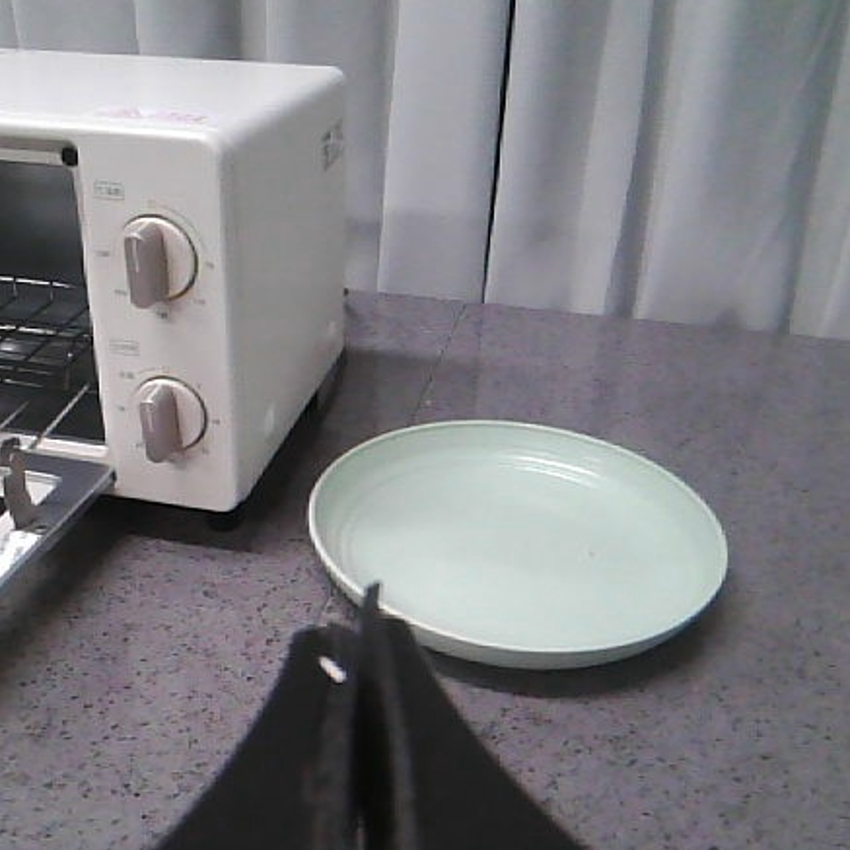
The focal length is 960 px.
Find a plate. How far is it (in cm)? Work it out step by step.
Position in the image: (533, 547)
Opposite edges: (310, 522), (724, 568)
Size in pixels = √((724 − 310)² + (568 − 522)²) = 417 px
Physical size ≈ 18.9 cm
Depth = focal length × physical size ÷ size in pixels = 960 × 18.9 ÷ 417 = 43.5 cm
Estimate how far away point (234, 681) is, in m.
0.40
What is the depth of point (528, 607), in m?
0.44
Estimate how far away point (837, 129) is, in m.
0.69
